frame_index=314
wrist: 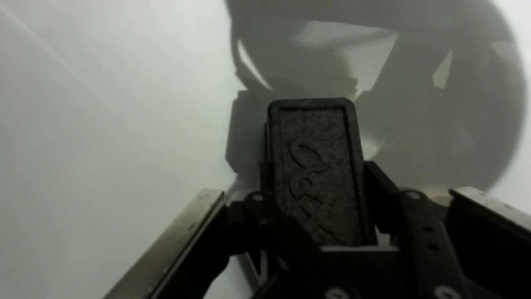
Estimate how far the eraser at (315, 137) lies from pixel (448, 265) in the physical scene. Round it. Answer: Approximately 8 centimetres
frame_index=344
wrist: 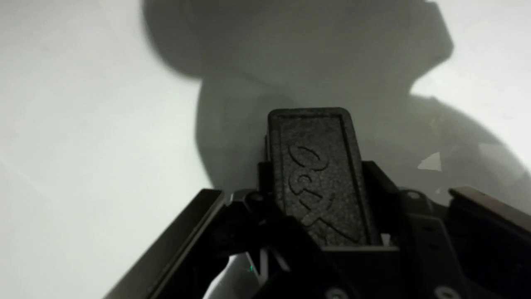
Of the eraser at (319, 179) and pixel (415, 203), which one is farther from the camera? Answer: The eraser at (319, 179)
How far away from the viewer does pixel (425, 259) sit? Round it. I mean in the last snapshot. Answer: Approximately 8 centimetres
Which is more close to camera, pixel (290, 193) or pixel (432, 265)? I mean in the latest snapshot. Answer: Pixel (432, 265)
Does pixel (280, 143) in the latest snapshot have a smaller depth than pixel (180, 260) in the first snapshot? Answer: No
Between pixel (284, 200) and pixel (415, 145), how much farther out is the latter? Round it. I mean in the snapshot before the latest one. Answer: Approximately 4 centimetres
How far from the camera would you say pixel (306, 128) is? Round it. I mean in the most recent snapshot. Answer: Approximately 17 centimetres
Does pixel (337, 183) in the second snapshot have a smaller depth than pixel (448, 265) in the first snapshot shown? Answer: No
